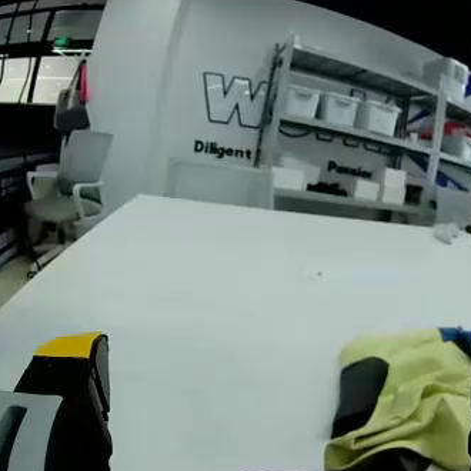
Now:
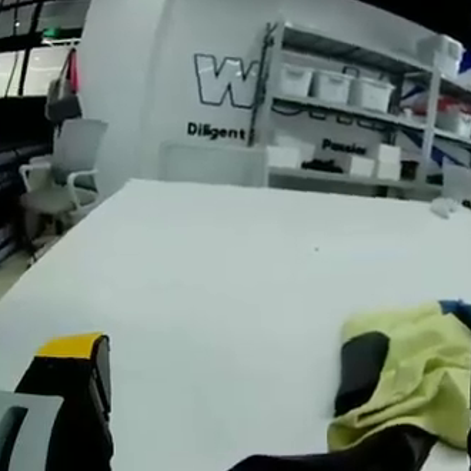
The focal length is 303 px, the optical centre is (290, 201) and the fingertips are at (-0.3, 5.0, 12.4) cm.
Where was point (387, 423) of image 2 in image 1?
[383, 446]
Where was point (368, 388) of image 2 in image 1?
[366, 412]
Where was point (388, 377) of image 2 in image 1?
[386, 401]
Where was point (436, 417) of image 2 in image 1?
[431, 441]
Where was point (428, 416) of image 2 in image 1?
[424, 440]
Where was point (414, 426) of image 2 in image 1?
[409, 449]
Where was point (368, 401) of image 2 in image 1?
[366, 424]
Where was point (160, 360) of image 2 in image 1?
[161, 371]
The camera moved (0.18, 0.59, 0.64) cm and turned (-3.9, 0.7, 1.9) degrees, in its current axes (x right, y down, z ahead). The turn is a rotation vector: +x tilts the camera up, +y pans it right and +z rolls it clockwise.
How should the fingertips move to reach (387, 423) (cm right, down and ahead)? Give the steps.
Match in image 1: (383, 446)
Lens distortion: too large to triangulate
Estimated depth: about 15.6 cm
Right of the camera: about 6.5 cm
Down from the camera: about 14.9 cm
From the fingertips = (right, down, depth) - fingertips = (6.5, 14.9, 15.6) - (-0.3, 5.0, 12.4) = (6.8, 9.9, 3.2) cm
Would the fingertips close on that exact spot? no
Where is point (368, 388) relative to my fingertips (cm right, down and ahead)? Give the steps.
Match in image 1: (366, 412)
Lens distortion: too large to triangulate
Estimated depth: about 20.1 cm
Right of the camera: about 6.2 cm
Down from the camera: about 14.8 cm
From the fingertips = (right, down, depth) - fingertips = (6.2, 14.8, 20.1) - (-0.3, 5.0, 12.4) = (6.5, 9.8, 7.7) cm
Would the fingertips close on that exact spot? no
